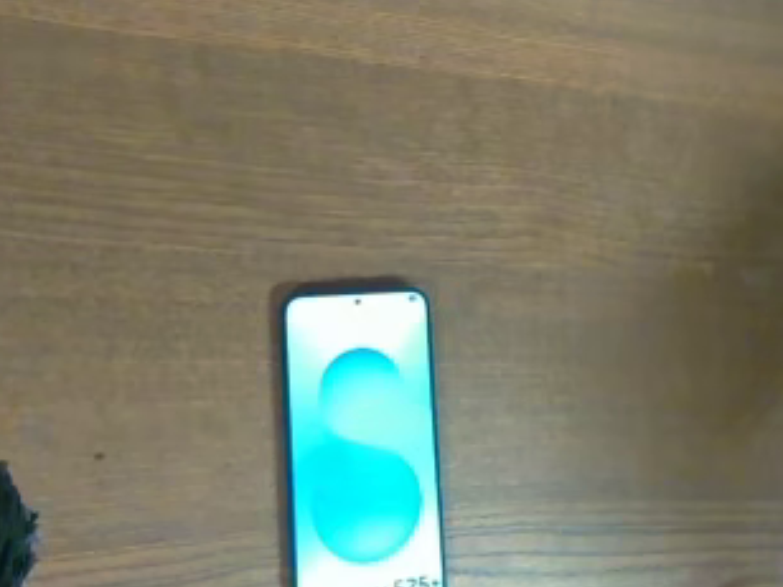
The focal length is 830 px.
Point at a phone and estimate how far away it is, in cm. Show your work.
Position in the image: (359, 367)
Edge pixels: (289, 460), (436, 452)
Span in the image = √((436 - 289)² + (460 - 452)²) = 147 px
True span ≈ 7.4 cm
Distance = focal length · true span / span in the image = 830 · 7.4 / 147 = 41.8 cm
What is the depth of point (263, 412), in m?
0.399
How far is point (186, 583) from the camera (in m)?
0.376
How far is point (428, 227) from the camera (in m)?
0.442
